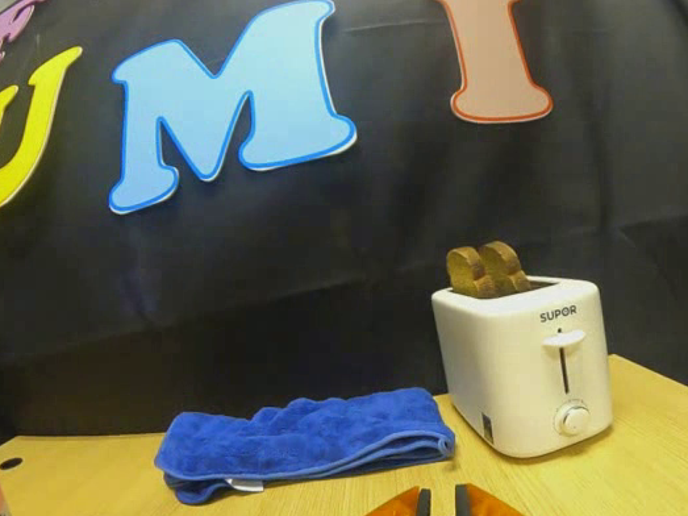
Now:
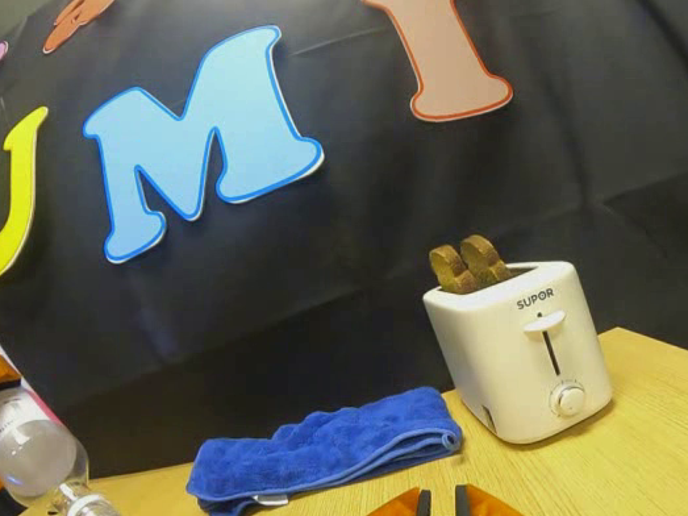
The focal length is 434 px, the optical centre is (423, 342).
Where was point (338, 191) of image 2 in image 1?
[362, 175]
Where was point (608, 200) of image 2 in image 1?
[626, 227]
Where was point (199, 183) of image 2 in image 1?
[221, 145]
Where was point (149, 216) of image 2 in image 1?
[162, 170]
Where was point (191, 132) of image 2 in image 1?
[223, 92]
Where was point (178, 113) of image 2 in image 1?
[213, 72]
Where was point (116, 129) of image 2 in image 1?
[147, 78]
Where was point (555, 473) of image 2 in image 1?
[551, 489]
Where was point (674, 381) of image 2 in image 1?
[671, 412]
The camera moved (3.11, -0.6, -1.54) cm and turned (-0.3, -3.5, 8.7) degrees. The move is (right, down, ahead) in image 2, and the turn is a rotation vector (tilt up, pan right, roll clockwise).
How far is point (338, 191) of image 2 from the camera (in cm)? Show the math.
In image 1: (362, 175)
Lens distortion: too large to triangulate
Depth by eye ~ 53.2 cm
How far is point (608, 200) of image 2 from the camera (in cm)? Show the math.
In image 1: (626, 227)
Lens distortion: too large to triangulate
Depth by eye ~ 58.1 cm
